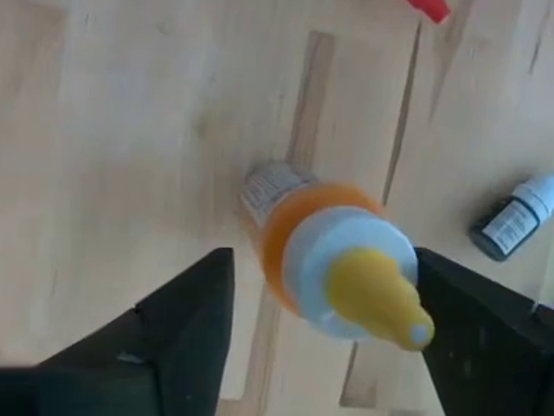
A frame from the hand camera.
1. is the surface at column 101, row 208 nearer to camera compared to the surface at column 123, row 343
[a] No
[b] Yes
[a]
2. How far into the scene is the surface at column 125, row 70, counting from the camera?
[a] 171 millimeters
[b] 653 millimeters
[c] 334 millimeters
[a]
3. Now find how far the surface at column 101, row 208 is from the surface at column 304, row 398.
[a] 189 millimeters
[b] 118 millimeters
[b]
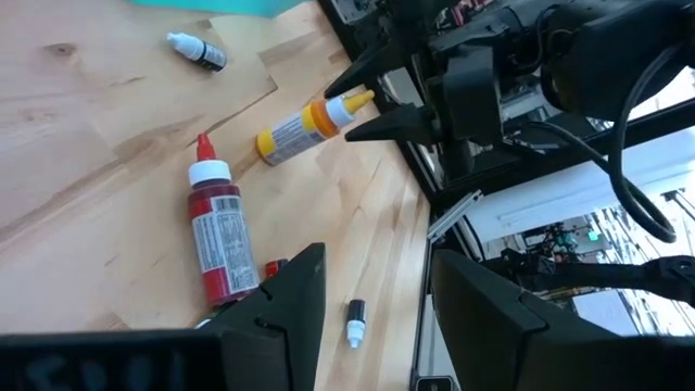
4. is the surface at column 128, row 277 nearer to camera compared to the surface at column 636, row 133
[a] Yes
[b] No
[a]
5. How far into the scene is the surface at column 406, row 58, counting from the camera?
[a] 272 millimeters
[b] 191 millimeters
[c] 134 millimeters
[a]
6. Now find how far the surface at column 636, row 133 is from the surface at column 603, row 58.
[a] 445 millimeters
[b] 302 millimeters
[a]
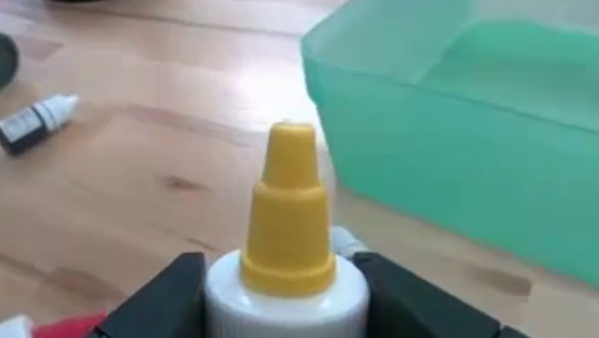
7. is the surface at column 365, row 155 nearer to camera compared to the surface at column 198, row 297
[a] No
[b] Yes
[a]
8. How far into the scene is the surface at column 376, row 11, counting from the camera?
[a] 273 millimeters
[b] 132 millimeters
[a]
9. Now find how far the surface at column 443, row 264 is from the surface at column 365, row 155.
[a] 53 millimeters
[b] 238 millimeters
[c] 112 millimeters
[a]
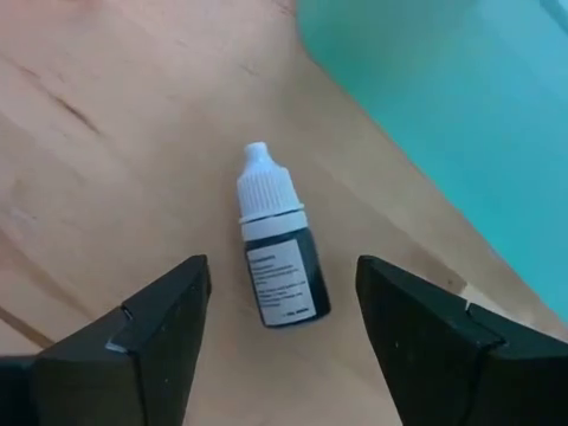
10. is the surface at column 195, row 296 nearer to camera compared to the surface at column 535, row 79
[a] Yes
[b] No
[a]
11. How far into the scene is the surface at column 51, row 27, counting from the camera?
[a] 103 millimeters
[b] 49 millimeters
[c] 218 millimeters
[a]
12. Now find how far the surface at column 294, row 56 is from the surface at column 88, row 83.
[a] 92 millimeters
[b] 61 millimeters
[b]
